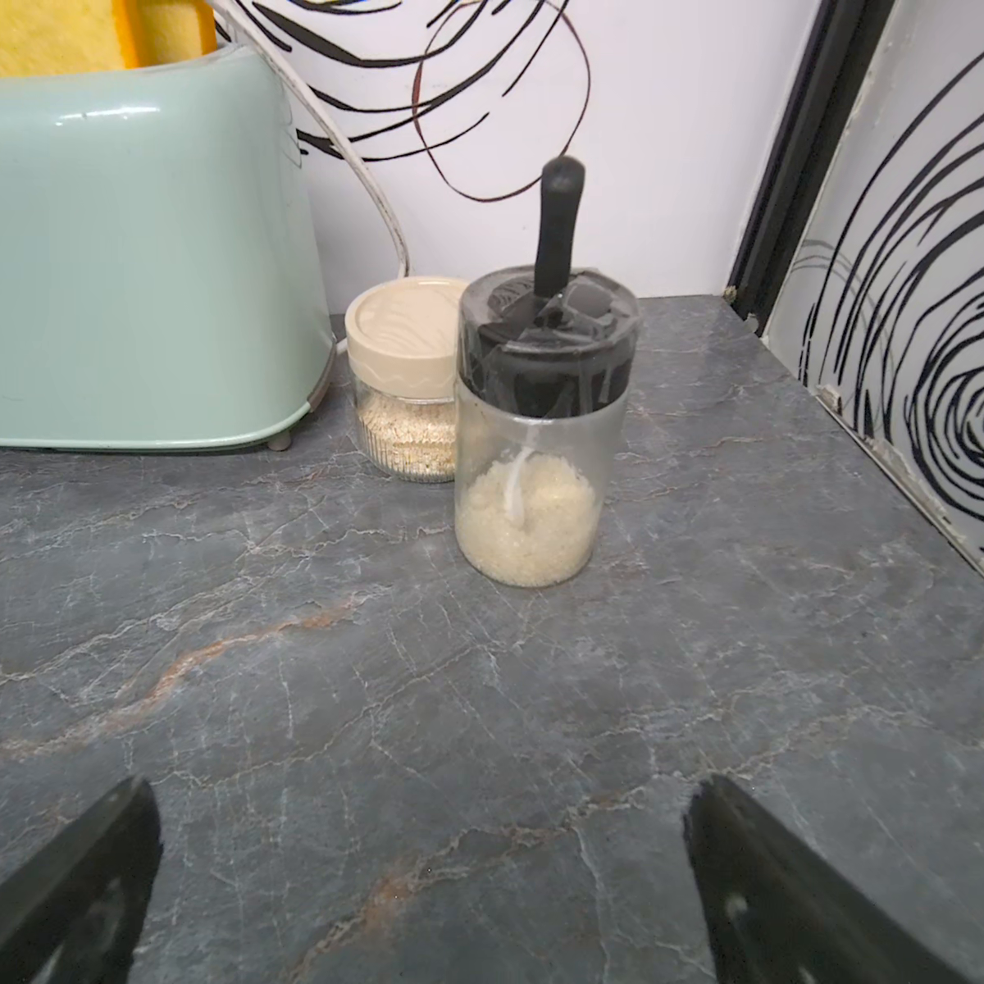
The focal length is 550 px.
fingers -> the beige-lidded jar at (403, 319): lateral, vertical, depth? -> left by 14 mm, up by 39 mm and forward by 203 mm
